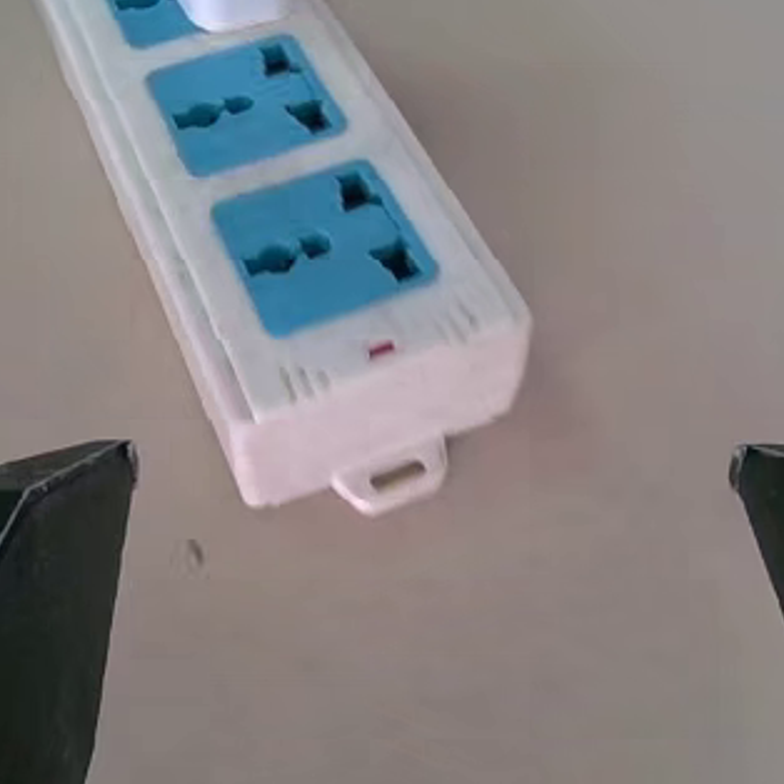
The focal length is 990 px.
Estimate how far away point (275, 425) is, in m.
0.167
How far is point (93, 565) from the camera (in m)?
0.091
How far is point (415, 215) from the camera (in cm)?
19.0
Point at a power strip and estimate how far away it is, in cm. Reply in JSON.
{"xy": [350, 323], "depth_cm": 17.5}
